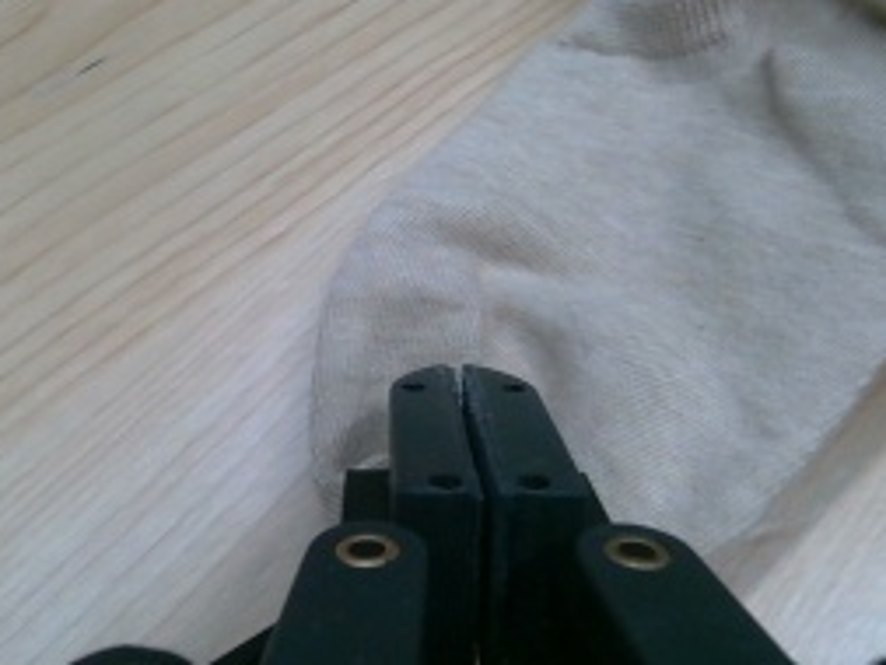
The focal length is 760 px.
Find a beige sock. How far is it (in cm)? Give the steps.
Location: (674, 239)
Endpoints: (508, 81), (884, 356)
Apparent span = sqrt((884 - 508)**2 + (356 - 81)**2) = 466 px
True span ~ 8.2 cm
Depth = focal length * true span / apparent span = 760 * 8.2 / 466 = 13.4 cm
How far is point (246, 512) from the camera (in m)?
0.11
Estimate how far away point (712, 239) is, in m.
0.12
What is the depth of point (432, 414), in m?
0.09
